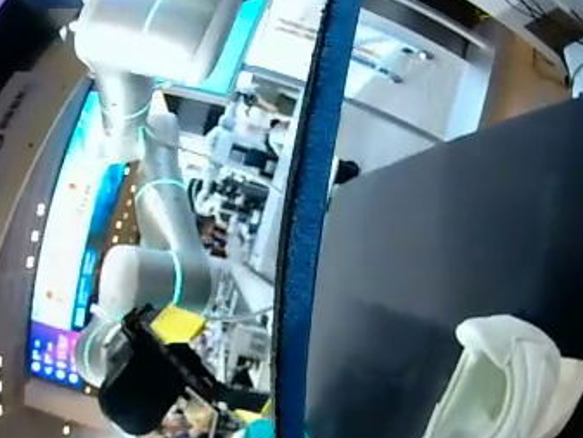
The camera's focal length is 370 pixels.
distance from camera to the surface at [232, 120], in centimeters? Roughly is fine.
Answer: approximately 323cm
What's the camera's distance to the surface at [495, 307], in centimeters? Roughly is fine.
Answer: approximately 36cm
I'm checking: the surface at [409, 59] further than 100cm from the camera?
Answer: yep
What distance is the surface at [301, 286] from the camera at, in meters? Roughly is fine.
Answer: approximately 0.07m
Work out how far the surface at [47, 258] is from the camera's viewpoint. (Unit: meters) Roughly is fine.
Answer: approximately 5.41m
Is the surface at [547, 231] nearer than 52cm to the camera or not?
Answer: yep
